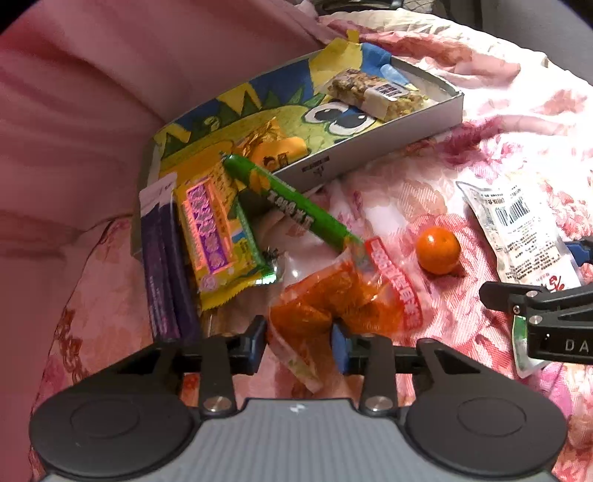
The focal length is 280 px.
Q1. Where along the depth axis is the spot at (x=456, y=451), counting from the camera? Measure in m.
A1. From the viewpoint of this photo, the spot at (x=456, y=451) is 0.039 m away.

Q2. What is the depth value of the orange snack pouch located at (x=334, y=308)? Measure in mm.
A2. Seen from the camera, the orange snack pouch located at (x=334, y=308) lies at a depth of 142 mm.

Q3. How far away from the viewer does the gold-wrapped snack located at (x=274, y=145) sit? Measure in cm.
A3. In this image, the depth of the gold-wrapped snack located at (x=274, y=145) is roughly 24.9 cm.

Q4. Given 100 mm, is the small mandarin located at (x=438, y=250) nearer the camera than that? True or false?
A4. false

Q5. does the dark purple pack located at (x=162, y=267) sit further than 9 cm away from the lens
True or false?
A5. true

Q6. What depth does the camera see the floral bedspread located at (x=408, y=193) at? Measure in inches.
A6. From where the picture was taken, the floral bedspread located at (x=408, y=193) is about 8.3 in away.

